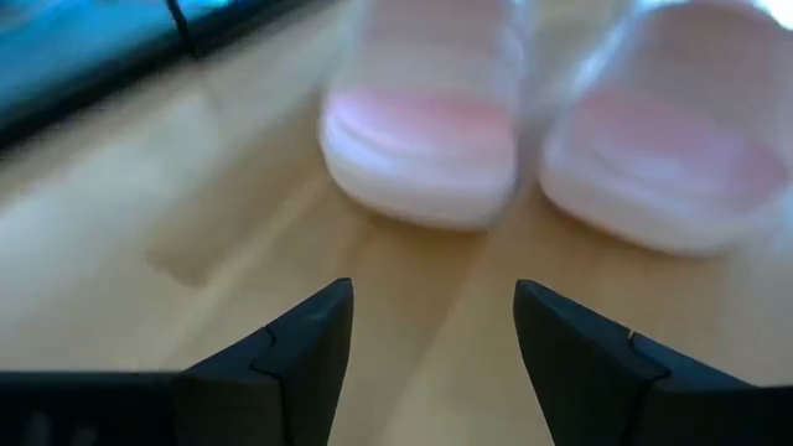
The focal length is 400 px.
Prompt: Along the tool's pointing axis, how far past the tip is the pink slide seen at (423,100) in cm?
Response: 10.8 centimetres.

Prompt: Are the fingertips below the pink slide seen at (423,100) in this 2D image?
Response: Yes.

